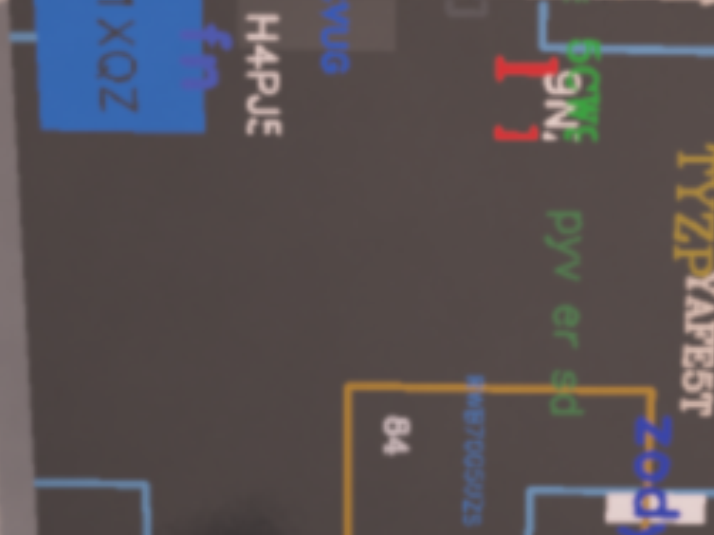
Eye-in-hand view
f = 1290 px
From the lens, the book near (479, 288) is about 323 mm away.
The picture puts the surface at (186, 499) at a depth of 343 mm.
Seen from the camera, the surface at (288, 163) lies at a depth of 321 mm.
The direct distance between the surface at (587, 166) and the surface at (186, 499) works out to 134 mm.
The distance between the lens and the surface at (391, 86) is 314 mm.
